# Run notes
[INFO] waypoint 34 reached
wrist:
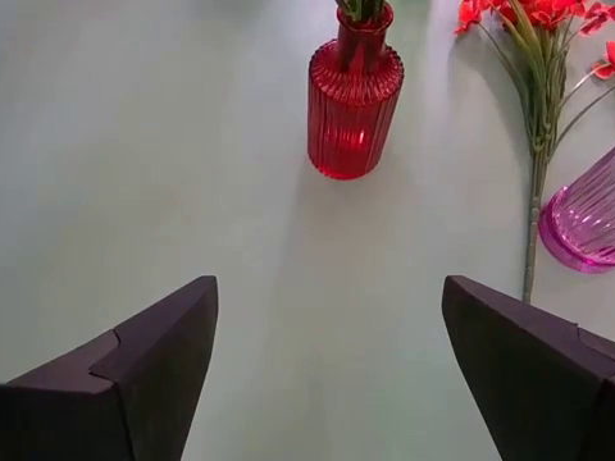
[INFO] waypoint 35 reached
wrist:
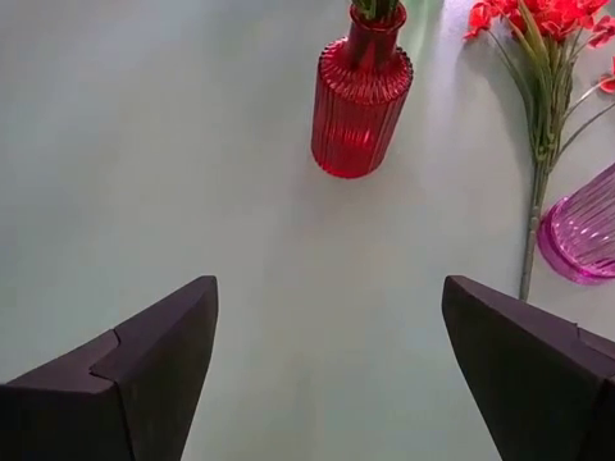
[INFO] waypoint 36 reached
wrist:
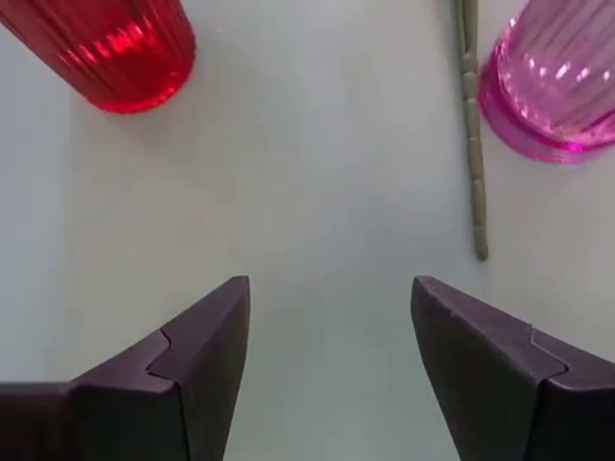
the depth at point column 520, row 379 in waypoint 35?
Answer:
About 3.0 inches
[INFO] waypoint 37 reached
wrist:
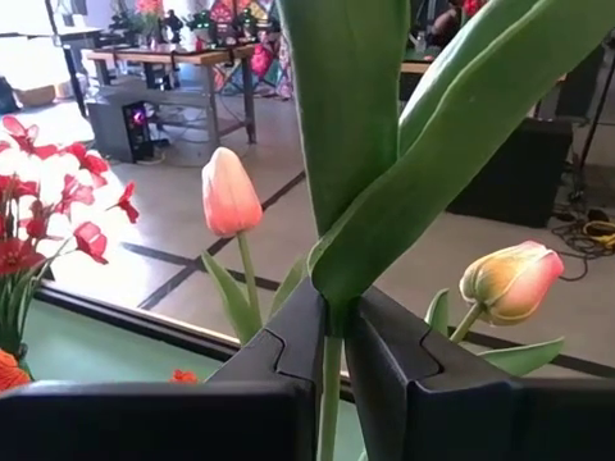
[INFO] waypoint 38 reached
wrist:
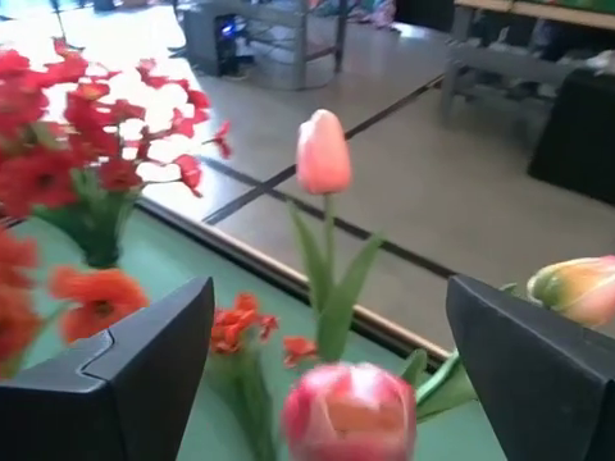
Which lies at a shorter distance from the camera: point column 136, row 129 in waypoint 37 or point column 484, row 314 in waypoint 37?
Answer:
Point column 484, row 314 in waypoint 37
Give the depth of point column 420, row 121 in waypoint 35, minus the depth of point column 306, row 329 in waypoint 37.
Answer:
10.8 inches
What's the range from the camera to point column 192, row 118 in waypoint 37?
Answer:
About 147.2 inches
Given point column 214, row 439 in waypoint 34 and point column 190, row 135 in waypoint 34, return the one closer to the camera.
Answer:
Point column 214, row 439 in waypoint 34
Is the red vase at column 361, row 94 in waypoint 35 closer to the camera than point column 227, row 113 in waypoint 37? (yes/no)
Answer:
Yes
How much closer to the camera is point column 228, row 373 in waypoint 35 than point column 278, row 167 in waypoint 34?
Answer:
2.6 inches
